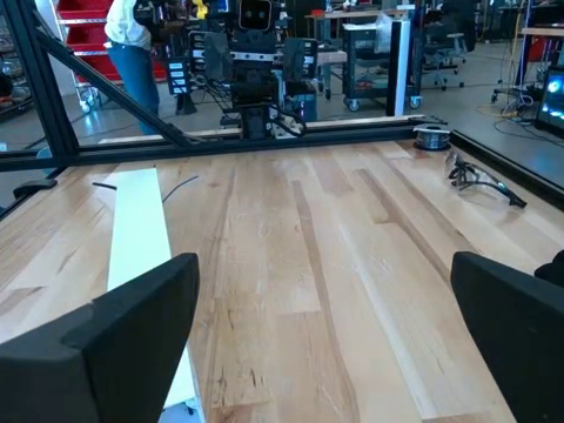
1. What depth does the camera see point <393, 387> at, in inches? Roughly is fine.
Approx. 10 inches.
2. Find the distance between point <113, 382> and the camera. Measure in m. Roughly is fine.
Approx. 0.07 meters.
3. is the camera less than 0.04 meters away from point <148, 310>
Nope.
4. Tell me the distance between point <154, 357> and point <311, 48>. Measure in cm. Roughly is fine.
Approx. 55 centimeters.
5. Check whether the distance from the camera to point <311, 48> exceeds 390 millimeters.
Yep.
